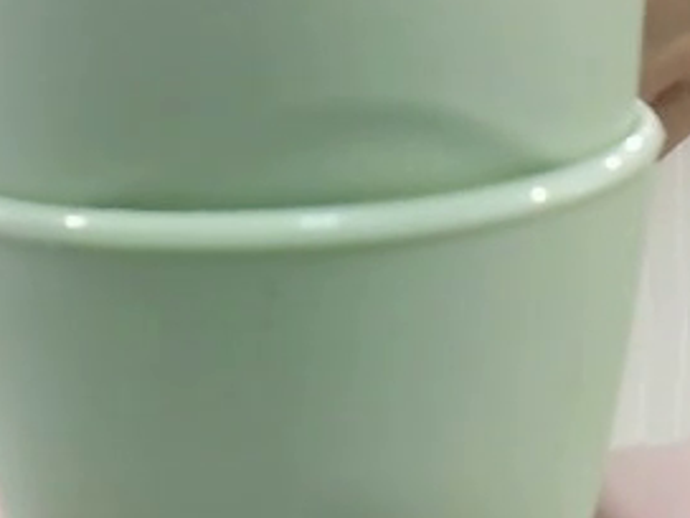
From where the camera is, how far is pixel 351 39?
62 mm

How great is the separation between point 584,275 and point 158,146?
3.7 cm

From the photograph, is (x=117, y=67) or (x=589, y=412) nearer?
(x=117, y=67)

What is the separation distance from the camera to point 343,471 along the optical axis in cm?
7.3

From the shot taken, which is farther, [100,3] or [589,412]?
[589,412]

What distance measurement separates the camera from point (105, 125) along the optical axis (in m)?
0.064

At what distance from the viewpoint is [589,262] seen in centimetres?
7.6

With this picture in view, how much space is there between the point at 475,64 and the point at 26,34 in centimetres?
3.4

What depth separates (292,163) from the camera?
2.54 inches

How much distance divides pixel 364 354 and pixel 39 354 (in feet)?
0.089

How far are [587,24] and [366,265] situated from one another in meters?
0.027

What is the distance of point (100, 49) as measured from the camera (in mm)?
62

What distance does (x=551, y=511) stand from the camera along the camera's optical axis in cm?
8.7

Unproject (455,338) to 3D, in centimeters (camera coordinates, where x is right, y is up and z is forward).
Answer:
(0.9, -0.6, 7.0)

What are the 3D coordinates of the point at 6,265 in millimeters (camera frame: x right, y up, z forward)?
(-27, -1, 70)

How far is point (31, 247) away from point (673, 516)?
0.500 metres

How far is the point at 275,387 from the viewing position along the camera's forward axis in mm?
69

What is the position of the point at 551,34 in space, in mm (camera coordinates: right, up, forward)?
(16, 17, 68)

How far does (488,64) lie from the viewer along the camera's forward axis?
6.6 centimetres
